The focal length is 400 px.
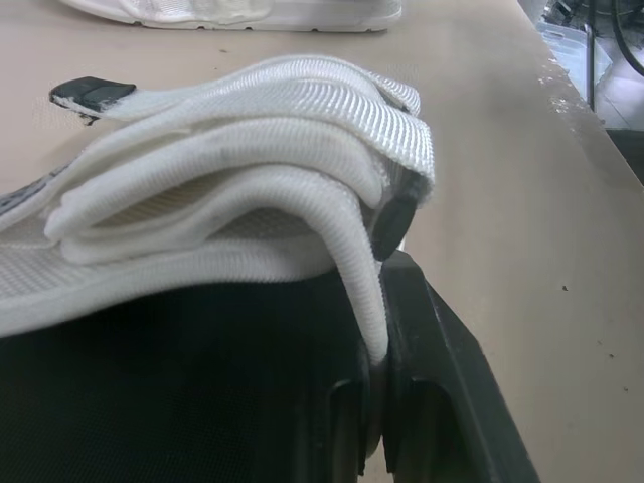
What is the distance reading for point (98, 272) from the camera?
7.1 centimetres

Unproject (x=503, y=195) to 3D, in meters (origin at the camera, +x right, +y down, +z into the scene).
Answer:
(0.084, -0.021, 0.184)

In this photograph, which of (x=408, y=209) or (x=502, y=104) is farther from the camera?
(x=502, y=104)

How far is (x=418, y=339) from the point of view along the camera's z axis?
60 mm

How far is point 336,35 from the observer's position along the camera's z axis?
0.981 ft

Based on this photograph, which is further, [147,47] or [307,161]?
[147,47]

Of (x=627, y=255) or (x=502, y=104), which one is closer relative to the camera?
(x=627, y=255)

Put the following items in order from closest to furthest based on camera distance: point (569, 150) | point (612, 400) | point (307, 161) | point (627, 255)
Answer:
point (307, 161)
point (612, 400)
point (627, 255)
point (569, 150)

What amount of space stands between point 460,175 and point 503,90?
0.450 ft

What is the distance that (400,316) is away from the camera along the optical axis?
6.3cm

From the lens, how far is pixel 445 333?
0.06 meters

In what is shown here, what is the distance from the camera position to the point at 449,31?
1.160ft

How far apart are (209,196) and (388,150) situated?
0.096 ft

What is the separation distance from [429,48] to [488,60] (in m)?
0.05

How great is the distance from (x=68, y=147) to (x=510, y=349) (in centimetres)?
17.4

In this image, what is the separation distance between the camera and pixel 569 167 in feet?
0.72

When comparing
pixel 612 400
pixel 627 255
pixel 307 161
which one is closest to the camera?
pixel 307 161

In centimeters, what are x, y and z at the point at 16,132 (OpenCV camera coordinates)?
(-11.9, -4.2, 15.1)

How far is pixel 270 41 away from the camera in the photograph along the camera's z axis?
266 millimetres

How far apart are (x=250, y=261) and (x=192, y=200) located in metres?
0.01

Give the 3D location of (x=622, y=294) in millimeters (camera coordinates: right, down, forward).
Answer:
(115, 21, 151)

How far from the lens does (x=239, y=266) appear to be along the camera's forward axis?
6.2 cm
